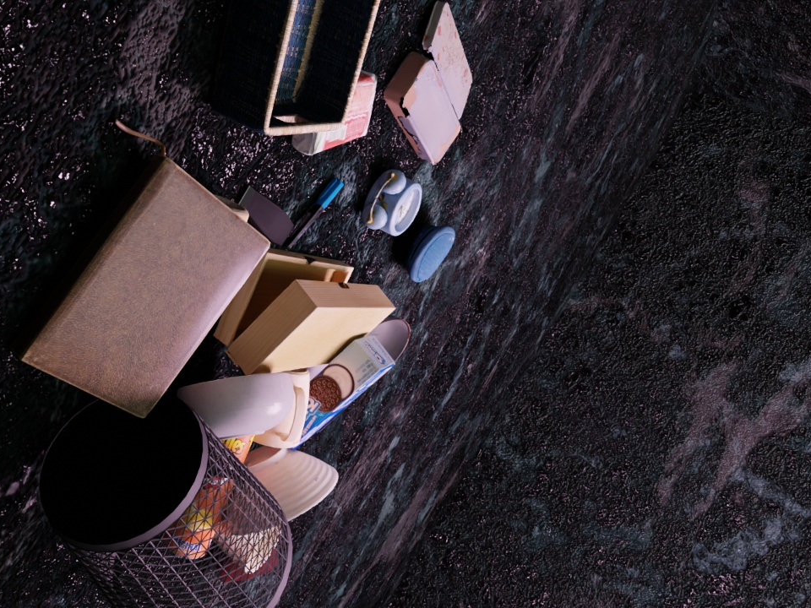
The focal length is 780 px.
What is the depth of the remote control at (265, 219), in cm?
88.2
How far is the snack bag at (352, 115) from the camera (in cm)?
87.6
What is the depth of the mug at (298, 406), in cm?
104.3
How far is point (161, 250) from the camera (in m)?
0.666
